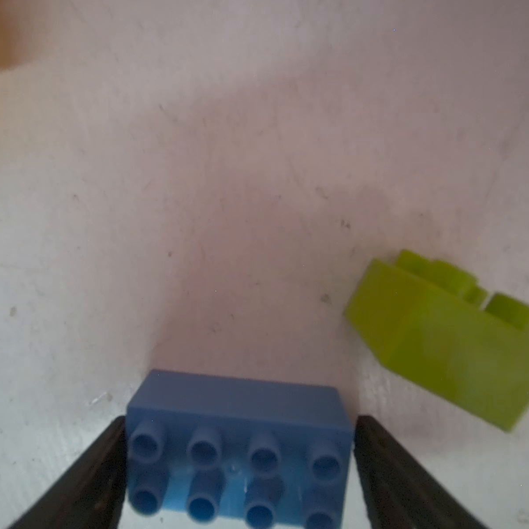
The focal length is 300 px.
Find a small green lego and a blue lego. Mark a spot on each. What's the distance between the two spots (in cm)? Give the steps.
Small green lego: at (464, 349), depth ≈ 6.3 cm
Blue lego: at (240, 448), depth ≈ 8.1 cm
Offset in the image plane ≈ 5.6 cm
Depth offset = 8.1 − 6.3 = 1.8 cm
Straight-line distance = √(offset in the image plane² + depth offset²) = √(5.6² + 1.8²) = 5.9 cm
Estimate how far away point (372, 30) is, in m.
0.08
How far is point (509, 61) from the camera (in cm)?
7.8
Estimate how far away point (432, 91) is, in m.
0.08
